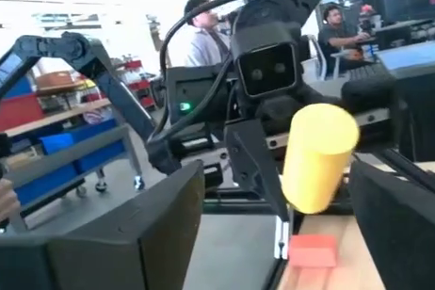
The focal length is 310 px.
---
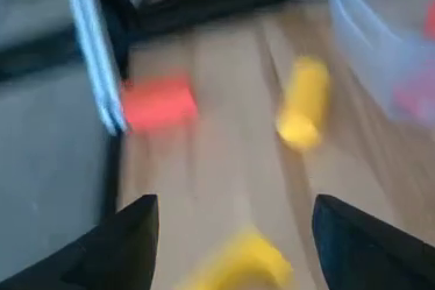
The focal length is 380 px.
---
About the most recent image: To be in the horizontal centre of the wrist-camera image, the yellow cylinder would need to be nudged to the left.
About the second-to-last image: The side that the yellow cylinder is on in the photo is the right.
